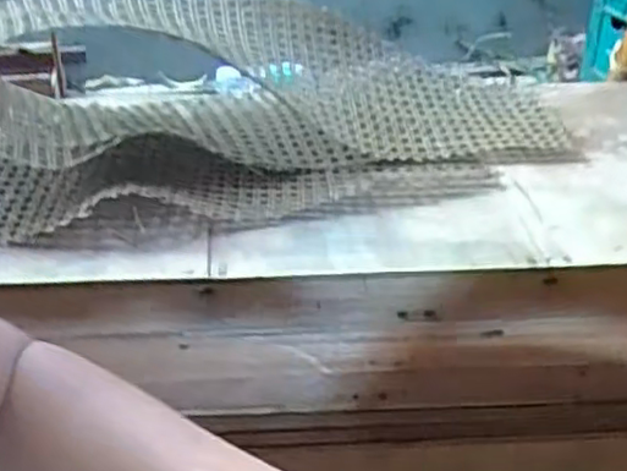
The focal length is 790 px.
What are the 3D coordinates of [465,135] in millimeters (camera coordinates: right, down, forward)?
(161, -107, 863)

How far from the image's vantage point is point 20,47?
1.919 meters

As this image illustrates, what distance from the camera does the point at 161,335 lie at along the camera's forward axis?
0.686m

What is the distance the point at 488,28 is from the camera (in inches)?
89.90

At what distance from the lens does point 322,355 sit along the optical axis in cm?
71.8

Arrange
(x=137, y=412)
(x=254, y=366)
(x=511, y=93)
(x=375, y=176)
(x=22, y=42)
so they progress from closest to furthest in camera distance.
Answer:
(x=137, y=412) → (x=254, y=366) → (x=375, y=176) → (x=511, y=93) → (x=22, y=42)

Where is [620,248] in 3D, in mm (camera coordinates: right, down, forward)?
(260, 11, 697)

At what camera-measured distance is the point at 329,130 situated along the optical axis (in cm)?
83.0

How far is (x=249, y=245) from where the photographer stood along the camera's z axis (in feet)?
2.288

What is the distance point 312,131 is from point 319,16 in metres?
0.149

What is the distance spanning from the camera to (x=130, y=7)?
87.5 centimetres

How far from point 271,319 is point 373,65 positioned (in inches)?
14.69

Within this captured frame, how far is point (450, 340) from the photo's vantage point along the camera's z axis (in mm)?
724

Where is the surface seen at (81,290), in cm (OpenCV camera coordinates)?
(-19.3, 4.6, 65.0)

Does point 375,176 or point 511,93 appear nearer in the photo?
point 375,176

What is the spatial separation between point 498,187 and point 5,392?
22.04 inches

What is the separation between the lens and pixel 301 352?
0.712m

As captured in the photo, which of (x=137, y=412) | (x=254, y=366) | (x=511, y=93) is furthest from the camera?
(x=511, y=93)

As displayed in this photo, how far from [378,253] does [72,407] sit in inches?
15.87

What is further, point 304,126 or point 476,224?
point 304,126

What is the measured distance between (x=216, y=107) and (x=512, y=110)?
0.336 meters

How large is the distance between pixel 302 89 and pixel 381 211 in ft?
0.691
